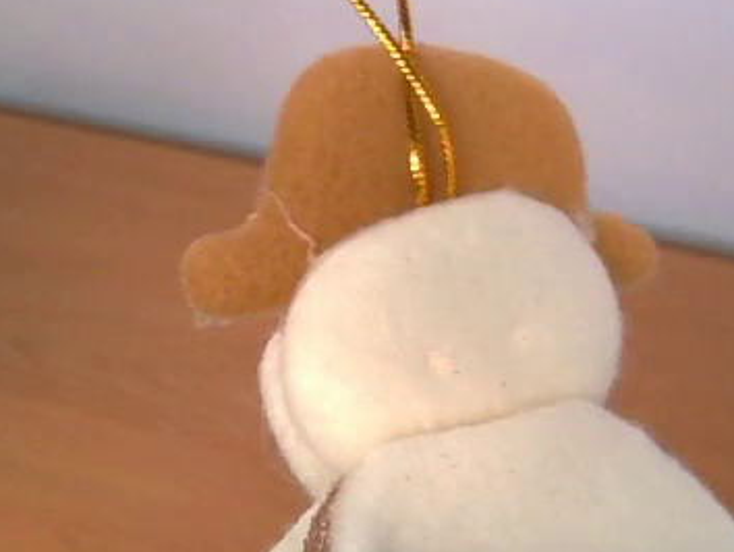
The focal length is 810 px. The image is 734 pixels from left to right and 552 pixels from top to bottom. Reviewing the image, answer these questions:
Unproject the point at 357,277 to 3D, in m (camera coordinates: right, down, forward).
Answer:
(-0.001, 0.000, 0.098)

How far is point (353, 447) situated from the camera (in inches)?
3.77

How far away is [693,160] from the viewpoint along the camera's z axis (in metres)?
0.547

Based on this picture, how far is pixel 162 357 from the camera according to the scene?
1.488 feet

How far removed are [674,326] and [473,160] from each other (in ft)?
1.442

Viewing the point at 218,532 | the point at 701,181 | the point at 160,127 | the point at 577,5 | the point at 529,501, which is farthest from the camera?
the point at 160,127

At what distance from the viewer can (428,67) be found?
10.7 cm

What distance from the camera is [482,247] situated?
10.1 centimetres

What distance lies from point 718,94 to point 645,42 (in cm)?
5.9

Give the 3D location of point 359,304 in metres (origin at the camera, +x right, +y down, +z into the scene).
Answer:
(-0.001, 0.003, 0.097)

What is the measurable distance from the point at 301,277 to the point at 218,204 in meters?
0.452

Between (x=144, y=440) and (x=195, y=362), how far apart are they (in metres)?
0.057

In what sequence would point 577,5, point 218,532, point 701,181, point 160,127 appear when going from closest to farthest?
point 218,532 < point 577,5 < point 701,181 < point 160,127

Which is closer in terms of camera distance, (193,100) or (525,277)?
(525,277)

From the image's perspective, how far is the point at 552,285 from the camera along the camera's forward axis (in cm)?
10.2

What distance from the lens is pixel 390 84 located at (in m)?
0.106

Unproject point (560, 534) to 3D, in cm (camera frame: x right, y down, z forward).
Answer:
(2.3, 3.0, 9.3)

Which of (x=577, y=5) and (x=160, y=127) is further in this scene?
(x=160, y=127)

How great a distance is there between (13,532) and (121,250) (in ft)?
0.636

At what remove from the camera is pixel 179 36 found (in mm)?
560

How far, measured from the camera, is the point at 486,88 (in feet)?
0.352

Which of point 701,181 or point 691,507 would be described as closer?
point 691,507
